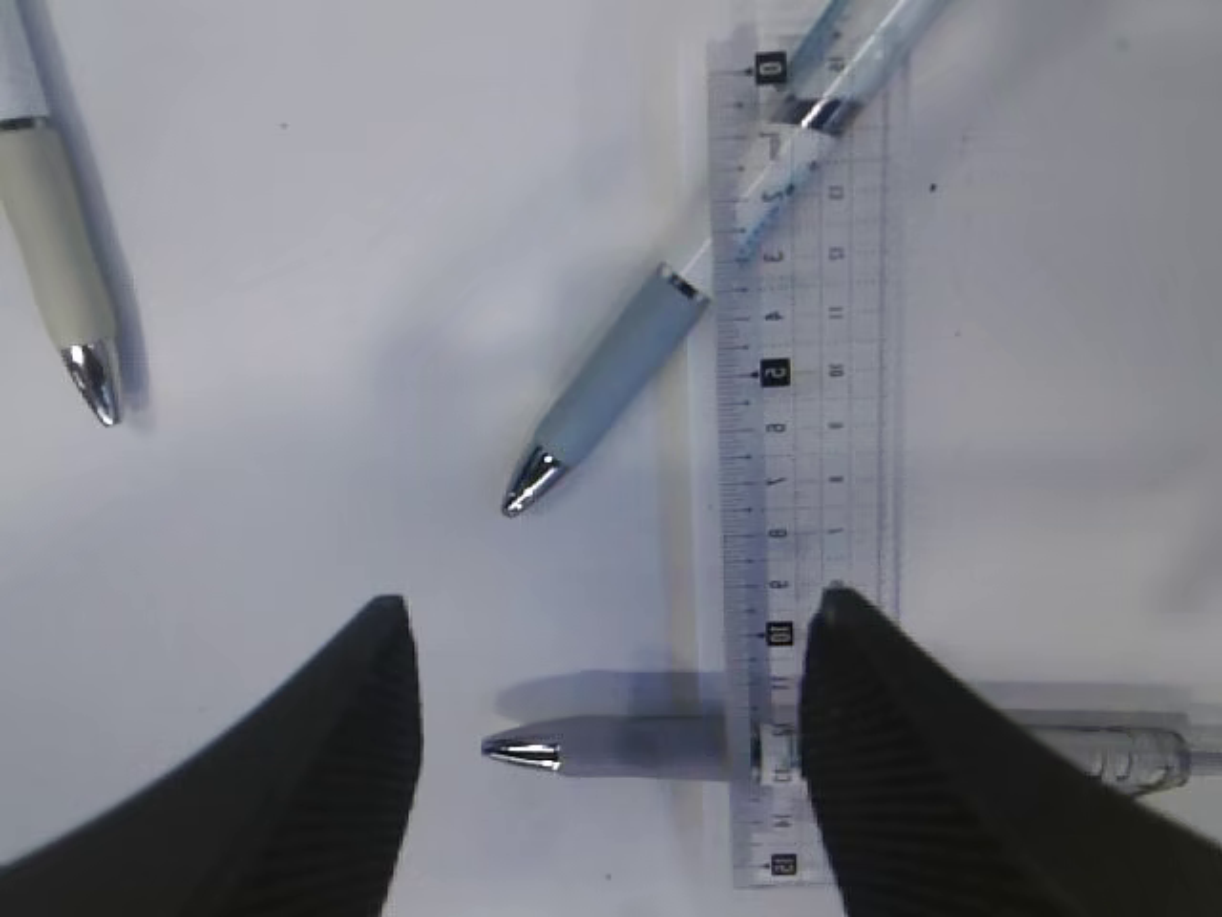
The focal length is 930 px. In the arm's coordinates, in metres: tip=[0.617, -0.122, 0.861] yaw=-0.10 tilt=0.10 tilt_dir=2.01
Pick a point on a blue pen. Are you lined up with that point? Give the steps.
Blue pen: at (623, 373)
Going straight down, the gripper lands at: (617, 443)
Offset right in the image ~ 0.001 m
Offset up in the image ~ 0.017 m
Image right, in the arm's axes = (cos(yaw), sin(yaw)) = (cos(-0.10), sin(-0.10)) = (0.995, -0.100)
Image up, in the arm's axes = (-sin(yaw), cos(yaw)) = (0.100, 0.995)
Move = offset right * image right + offset up * image up = 0.001 * (0.995, -0.100) + 0.017 * (0.100, 0.995) = (0.003, 0.017) m
Goal = tip + move = (0.617, -0.122) + (0.003, 0.017) = (0.620, -0.105) m
Length of the move = sqrt(0.003**2 + 0.017**2) = 0.017 m
Lined up (within 0.02 m)? 0.017 < 0.02, so yes
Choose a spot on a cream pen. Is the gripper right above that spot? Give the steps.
Cream pen: at (56, 228)
Going straight down, the gripper lands at: (617, 443)
Offset right in the image ~ -0.100 m
Offset up in the image ~ 0.041 m
Image right, in the arm's axes = (cos(yaw), sin(yaw)) = (cos(-0.10), sin(-0.10)) = (0.995, -0.100)
Image up, in the arm's axes = (-sin(yaw), cos(yaw)) = (0.100, 0.995)
Move = offset right * image right + offset up * image up = -0.100 * (0.995, -0.100) + 0.041 * (0.100, 0.995) = (-0.095, 0.051) m
Goal = tip + move = (0.617, -0.122) + (-0.095, 0.051) = (0.522, -0.071) m
Length of the move = sqrt((-0.095)**2 + 0.051**2) = 0.108 m
Lined up (within 0.02 m)? 0.108 >= 0.02, so no
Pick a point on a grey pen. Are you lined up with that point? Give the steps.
Grey pen: at (642, 746)
Going straight down, the gripper lands at: (617, 443)
Offset right in the image ~ 0.006 m
Offset up in the image ~ -0.059 m
Image right, in the arm's axes = (cos(yaw), sin(yaw)) = (cos(-0.10), sin(-0.10)) = (0.995, -0.100)
Image up, in the arm's axes = (-sin(yaw), cos(yaw)) = (0.100, 0.995)
Move = offset right * image right + offset up * image up = 0.006 * (0.995, -0.100) + (-0.059) * (0.100, 0.995) = (0.000, -0.059) m
Goal = tip + move = (0.617, -0.122) + (0.000, -0.059) = (0.617, -0.181) m
Length of the move = sqrt(0.000**2 + (-0.059)**2) = 0.059 m
Lined up (within 0.02 m)? 0.059 >= 0.02, so no
